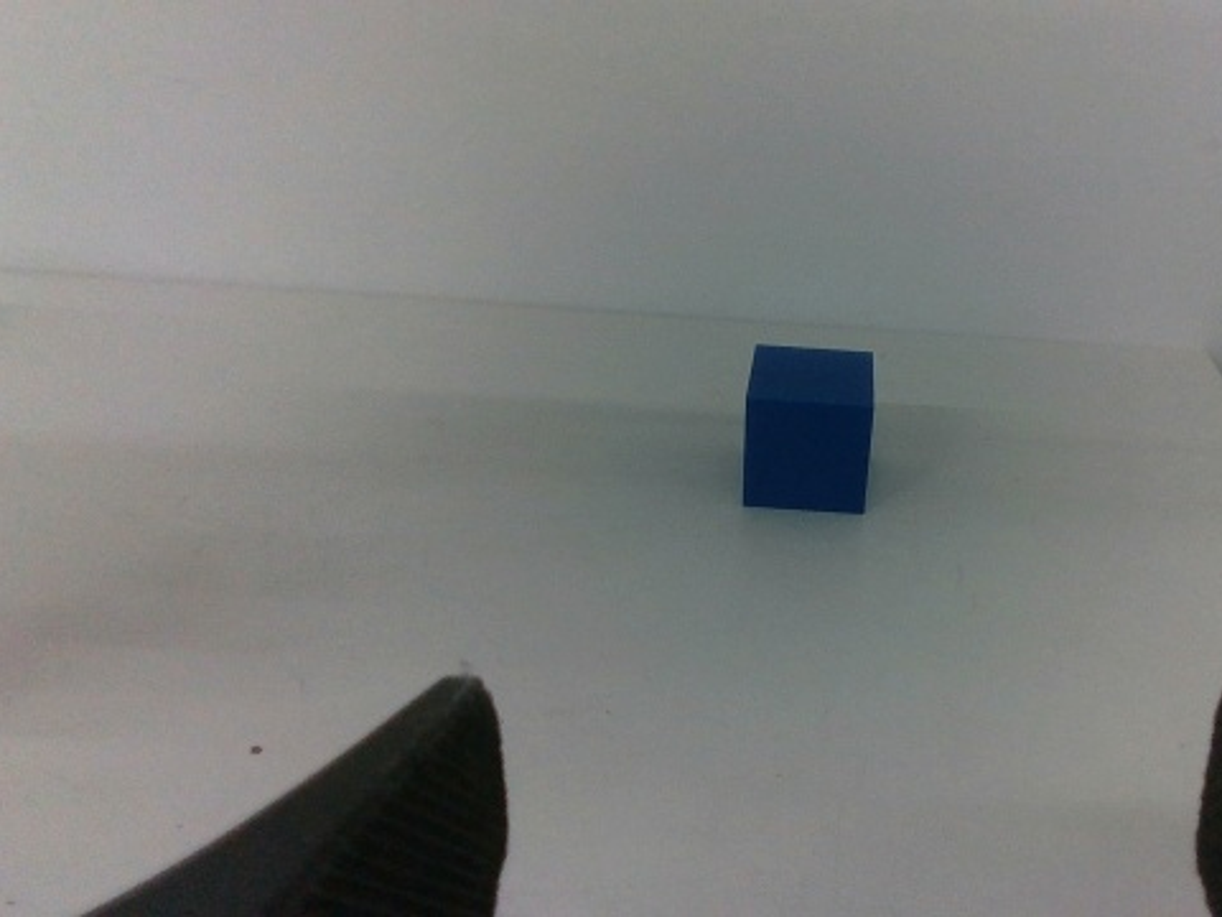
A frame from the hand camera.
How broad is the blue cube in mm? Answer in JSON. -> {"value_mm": 50}
